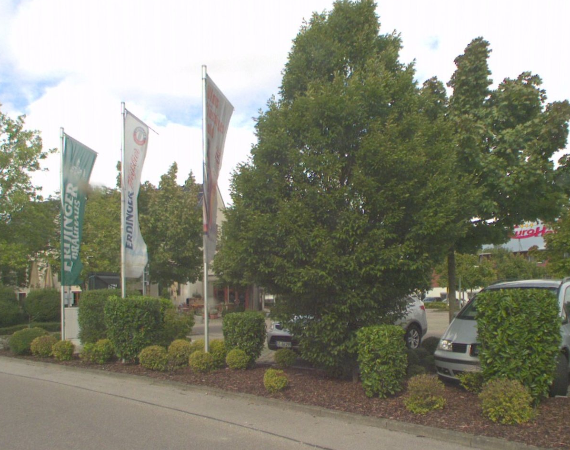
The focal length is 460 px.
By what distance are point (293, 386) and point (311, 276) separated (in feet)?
6.56

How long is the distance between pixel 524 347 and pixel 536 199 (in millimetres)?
4810

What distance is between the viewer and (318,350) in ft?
22.6

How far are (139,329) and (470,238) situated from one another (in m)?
7.92

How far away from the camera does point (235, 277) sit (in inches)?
1334

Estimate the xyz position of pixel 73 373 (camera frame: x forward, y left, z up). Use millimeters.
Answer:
(10171, 4821, -3327)

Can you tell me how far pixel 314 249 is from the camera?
6131 mm

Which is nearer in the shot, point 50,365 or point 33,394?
point 33,394

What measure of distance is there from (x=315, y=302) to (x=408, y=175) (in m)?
2.18

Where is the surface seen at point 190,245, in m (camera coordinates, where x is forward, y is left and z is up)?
(17.94, 3.65, -0.85)

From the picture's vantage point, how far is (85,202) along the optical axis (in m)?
15.3

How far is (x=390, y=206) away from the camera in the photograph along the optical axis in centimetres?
652

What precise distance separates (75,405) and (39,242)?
27.5 m

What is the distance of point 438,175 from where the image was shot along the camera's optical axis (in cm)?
688

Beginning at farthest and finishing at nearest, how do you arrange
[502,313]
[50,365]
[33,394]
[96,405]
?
[50,365], [33,394], [96,405], [502,313]

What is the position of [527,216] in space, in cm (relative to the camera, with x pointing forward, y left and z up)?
(960, -500, 14)

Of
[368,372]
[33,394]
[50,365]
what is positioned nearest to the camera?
[368,372]

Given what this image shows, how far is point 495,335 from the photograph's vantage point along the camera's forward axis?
5.52 meters

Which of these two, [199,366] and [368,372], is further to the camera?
[199,366]

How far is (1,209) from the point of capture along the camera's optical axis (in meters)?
29.4

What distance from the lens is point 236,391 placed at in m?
7.15

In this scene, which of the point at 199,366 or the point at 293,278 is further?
the point at 199,366

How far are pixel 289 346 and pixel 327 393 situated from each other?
11.4ft
